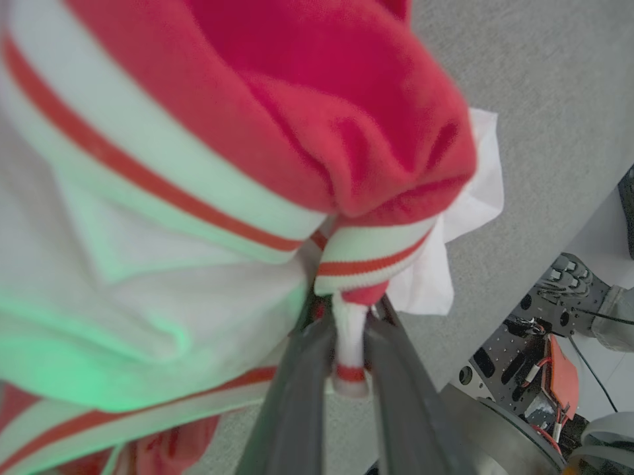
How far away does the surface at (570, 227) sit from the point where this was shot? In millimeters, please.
The surface at (570, 227) sits about 206 millimeters away.
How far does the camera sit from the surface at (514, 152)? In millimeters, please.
About 171 millimeters.
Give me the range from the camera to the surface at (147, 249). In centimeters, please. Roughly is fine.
I'd say 8 centimeters.
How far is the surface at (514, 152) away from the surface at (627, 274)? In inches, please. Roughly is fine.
Somewhere around 29 inches.
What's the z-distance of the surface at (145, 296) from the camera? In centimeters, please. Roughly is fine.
About 8 centimeters from the camera.
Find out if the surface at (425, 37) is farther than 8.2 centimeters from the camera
Yes.
